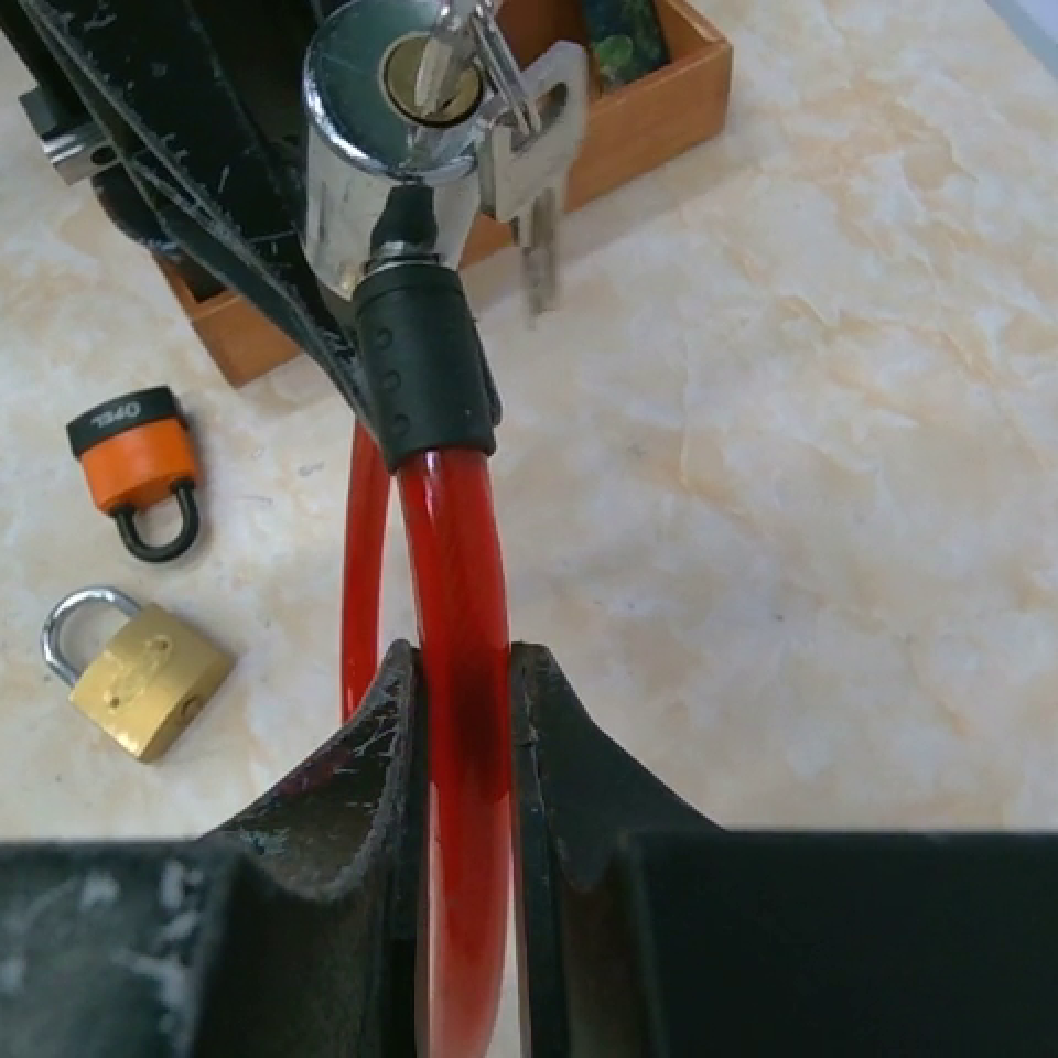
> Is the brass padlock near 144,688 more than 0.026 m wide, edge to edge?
yes
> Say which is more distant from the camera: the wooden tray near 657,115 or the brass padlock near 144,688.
The wooden tray, I'd say.
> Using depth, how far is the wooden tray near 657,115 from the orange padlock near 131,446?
Estimated: 26.8 cm.
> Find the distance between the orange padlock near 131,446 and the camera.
The camera is 38.5 cm from the orange padlock near 131,446.
